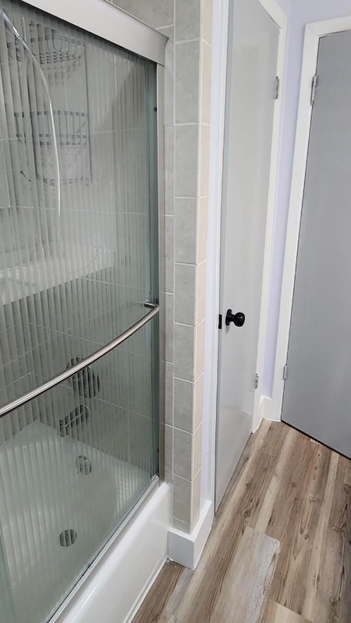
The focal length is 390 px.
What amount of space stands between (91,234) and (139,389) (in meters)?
0.56

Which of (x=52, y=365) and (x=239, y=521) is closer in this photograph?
(x=52, y=365)

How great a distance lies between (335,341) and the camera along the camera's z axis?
6.29ft

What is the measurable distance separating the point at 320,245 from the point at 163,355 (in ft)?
3.37

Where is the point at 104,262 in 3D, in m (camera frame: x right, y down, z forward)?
(-0.19, -0.13, 0.99)

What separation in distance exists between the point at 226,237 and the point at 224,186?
0.17m

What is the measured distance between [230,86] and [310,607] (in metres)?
1.72

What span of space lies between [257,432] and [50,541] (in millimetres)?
1454

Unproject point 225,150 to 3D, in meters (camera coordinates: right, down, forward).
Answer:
(0.16, -0.50, 1.17)

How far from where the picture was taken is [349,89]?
62.5 inches

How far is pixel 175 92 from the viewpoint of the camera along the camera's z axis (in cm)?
98

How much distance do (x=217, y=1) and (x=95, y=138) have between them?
53cm

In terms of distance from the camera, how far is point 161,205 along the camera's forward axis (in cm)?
111

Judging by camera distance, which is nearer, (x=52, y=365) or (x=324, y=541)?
(x=52, y=365)

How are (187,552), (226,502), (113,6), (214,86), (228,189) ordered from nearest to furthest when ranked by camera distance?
(113,6)
(214,86)
(228,189)
(187,552)
(226,502)

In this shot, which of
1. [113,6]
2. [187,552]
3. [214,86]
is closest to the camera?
[113,6]

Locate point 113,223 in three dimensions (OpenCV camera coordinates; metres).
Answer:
(-0.17, -0.24, 1.00)

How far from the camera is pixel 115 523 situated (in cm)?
125

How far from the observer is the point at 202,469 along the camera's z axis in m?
1.50

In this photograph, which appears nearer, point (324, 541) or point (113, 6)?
point (113, 6)

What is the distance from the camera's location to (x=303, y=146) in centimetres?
174

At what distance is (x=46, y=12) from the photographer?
65cm

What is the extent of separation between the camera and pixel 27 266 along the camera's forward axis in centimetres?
76
